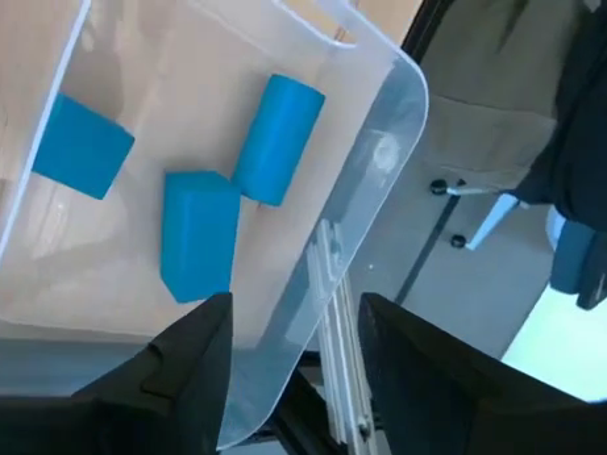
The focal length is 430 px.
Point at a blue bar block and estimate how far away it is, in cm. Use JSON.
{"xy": [291, 100], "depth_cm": 21.5}
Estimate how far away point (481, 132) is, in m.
0.53
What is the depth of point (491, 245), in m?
2.07
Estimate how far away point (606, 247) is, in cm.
138.6
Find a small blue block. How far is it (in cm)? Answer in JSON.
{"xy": [86, 143], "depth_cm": 16.6}
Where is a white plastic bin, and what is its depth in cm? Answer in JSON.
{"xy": [177, 58], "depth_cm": 21.0}
